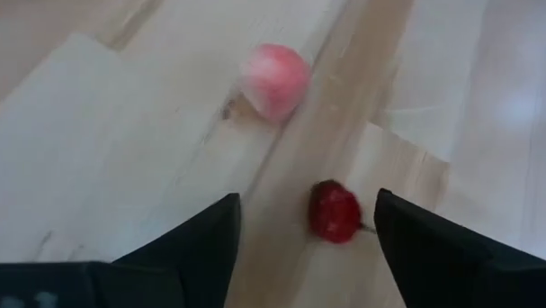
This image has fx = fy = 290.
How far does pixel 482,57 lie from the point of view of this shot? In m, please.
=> Around 0.167 metres.
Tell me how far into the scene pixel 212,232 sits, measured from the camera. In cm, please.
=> Around 7.5 centimetres.
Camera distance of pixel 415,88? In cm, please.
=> Around 15.0 centimetres.
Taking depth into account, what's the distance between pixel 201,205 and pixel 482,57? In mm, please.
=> Around 178 millimetres.
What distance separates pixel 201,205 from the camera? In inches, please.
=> Around 4.4 inches.
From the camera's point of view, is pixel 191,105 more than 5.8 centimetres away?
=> Yes.
